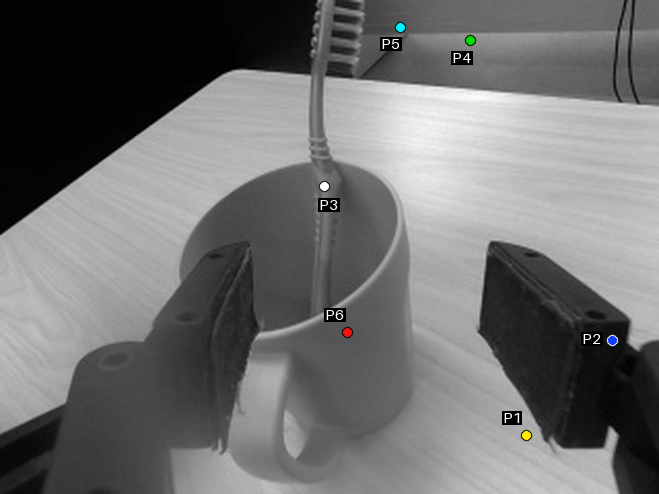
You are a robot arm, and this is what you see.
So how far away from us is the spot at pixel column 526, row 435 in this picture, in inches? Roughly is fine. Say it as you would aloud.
seven inches
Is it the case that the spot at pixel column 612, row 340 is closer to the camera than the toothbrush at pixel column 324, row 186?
yes
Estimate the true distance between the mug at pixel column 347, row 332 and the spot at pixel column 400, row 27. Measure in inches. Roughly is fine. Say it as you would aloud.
sixty-four inches
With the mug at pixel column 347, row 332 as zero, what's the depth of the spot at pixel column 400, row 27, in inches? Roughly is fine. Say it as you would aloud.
fifty-six inches
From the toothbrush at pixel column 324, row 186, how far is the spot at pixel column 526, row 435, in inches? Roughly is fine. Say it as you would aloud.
five inches
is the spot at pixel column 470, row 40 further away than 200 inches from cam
no
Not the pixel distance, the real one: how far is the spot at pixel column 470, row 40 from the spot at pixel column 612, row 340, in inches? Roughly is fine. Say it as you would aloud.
eighty-six inches
